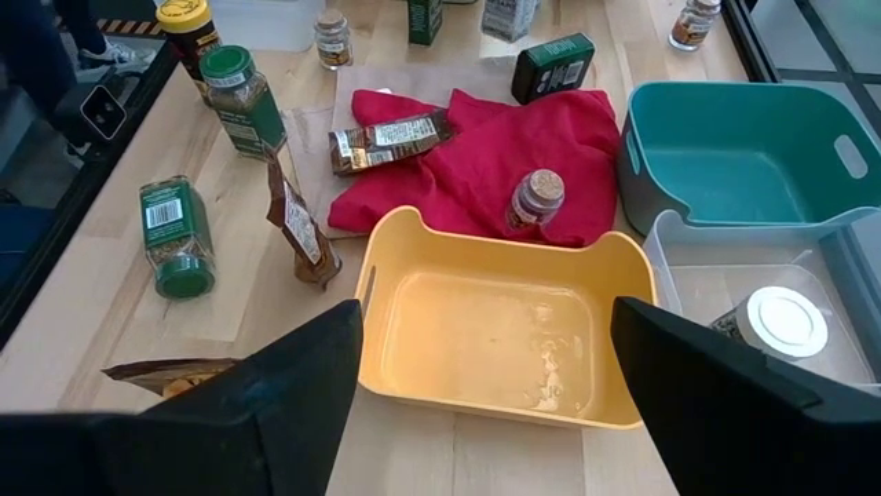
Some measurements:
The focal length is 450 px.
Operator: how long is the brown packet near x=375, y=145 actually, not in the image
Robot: 0.126 metres
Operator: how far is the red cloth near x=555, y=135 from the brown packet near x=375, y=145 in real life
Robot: 0.186 metres
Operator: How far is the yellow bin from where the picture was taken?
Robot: 0.388 metres
